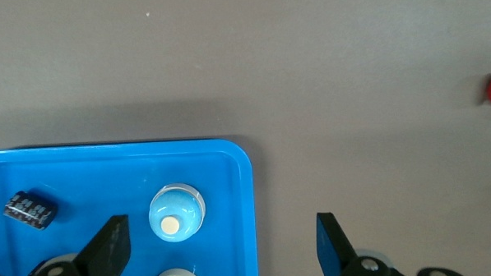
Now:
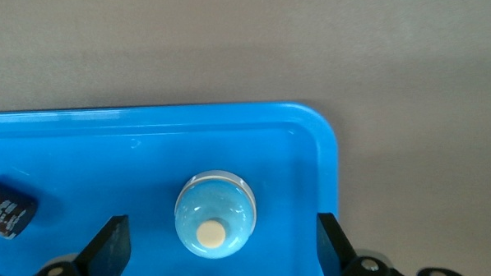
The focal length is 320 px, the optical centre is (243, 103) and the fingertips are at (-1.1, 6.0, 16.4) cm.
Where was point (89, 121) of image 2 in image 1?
[91, 153]
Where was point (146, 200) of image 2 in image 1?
[131, 204]
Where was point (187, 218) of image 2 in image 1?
[156, 215]
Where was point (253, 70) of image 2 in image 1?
[200, 116]
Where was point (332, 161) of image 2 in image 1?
[249, 177]
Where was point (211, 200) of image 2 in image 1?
[171, 203]
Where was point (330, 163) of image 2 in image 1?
[247, 179]
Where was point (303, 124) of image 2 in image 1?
[229, 153]
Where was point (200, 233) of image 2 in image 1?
[163, 225]
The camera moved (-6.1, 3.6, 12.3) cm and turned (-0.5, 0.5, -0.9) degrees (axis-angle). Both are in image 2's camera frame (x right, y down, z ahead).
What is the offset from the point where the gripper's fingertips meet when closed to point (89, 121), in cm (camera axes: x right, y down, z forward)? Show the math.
Match in image 1: (91, 153)
Lens distortion: small
Corrected for the turn = (91, 153) rotated by (0.5, -0.5, 0.9) degrees = (87, 148)
Shift in y = 148 - 121 = 27 px
Pixels from centre = 148 - 103 = 45 px
Depth = (focal length * move down - pixels from centre * move ahead) / shift = (320 * 3.6 - 45 * 12.3) / 27 = (1152 - 553.5) / 27 = 598.5 / 27 = 22.2 cm
Right of the camera: about -10.8 cm
Down from the camera: about 1.2 cm
Offset = (right, down, depth) - fingertips = (-10.8, 1.2, 22.2) - (-1.1, 6.0, 16.4) = (-9.7, -4.8, 5.8) cm
Is that point where the fingertips would close? no
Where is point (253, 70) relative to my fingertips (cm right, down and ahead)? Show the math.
Match in image 1: (200, 116)
Lens distortion: small
Corrected for the turn = (200, 116) rotated by (0.5, -0.5, 0.9) degrees = (197, 113)
Shift in x = 197 - 253 = -56 px
Pixels from centre = 197 - 243 = -46 px
Depth = (focal length * move right - pixels from centre * move ahead) / shift = (320 * (-6.1) - (-46) * 12.3) / (-56) = (-1952 - (-565.8)) / (-56) = -1386.2 / (-56) = 24.8 cm
Right of the camera = (x - centre x) * depth / focal length = (253 - 243) * 24.8 / 320 = 0.8 cm
Down from the camera = (y - centre y) * depth / focal length = (70 - 103) * 24.8 / 320 = -2.6 cm
Offset = (right, down, depth) - fingertips = (0.8, -2.6, 24.8) - (-1.1, 6.0, 16.4) = (1.9, -8.6, 8.4) cm
Is that point where the fingertips would close? no
